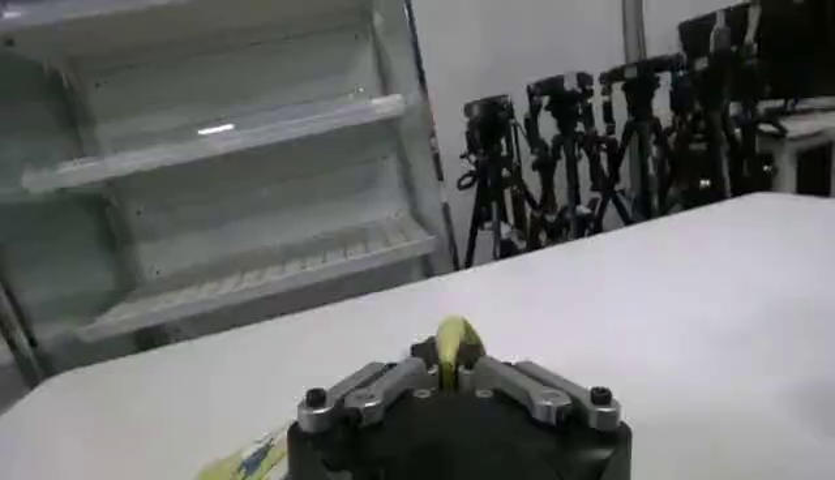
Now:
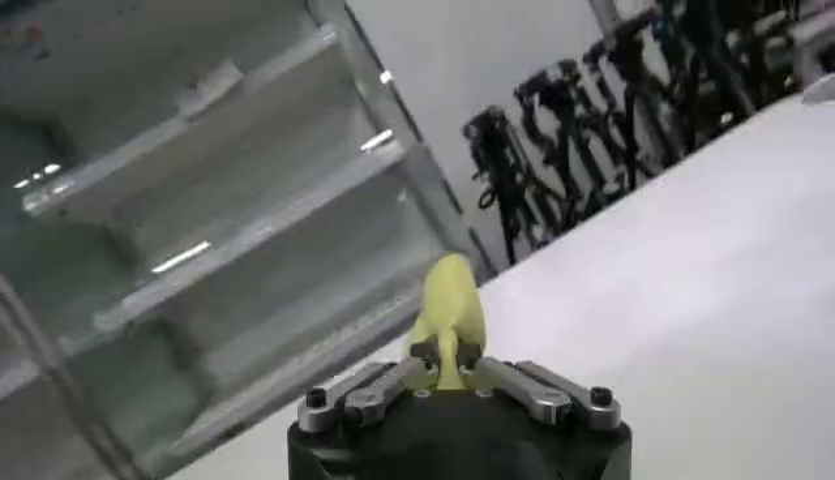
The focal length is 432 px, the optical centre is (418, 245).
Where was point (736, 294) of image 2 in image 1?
[687, 367]
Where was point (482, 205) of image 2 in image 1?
[460, 185]
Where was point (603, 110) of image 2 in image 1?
[600, 134]
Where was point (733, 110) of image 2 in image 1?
[713, 176]
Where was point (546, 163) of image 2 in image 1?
[533, 167]
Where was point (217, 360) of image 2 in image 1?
[148, 252]
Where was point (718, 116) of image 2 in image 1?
[699, 178]
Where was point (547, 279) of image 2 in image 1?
[512, 288]
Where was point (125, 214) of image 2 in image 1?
[84, 69]
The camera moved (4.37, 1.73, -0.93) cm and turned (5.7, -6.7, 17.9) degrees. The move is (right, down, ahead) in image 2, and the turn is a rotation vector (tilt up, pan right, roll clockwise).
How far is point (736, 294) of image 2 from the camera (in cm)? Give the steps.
Same point in image 1: (687, 367)
Lens distortion: small
Corrected for the turn = (687, 367) rotated by (-5.7, 6.7, -17.9) degrees = (806, 319)
Disparity in x = 806 - 736 = 70 px
Pixels from centre = 806 - 418 = 388 px
Depth = (focal length × move right - pixels from centre × move ahead) / disparity = (432 × 4.37 - 388 × (-0.93)) / 70 = (1887.84 - (-360.84)) / 70 = 2248.68 / 70 = 32.1 cm
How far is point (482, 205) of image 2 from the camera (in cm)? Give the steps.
Same point in image 1: (460, 185)
Lens distortion: small
Corrected for the turn = (460, 185) rotated by (-5.7, 6.7, -17.9) degrees = (496, 209)
Disparity in x = 496 - 482 = 14 px
Pixels from centre = 496 - 418 = 78 px
Depth = (focal length × move right - pixels from centre × move ahead) / disparity = (432 × 4.37 - 78 × (-0.93)) / 14 = (1887.84 - (-72.54)) / 14 = 1960.38 / 14 = 140.0 cm
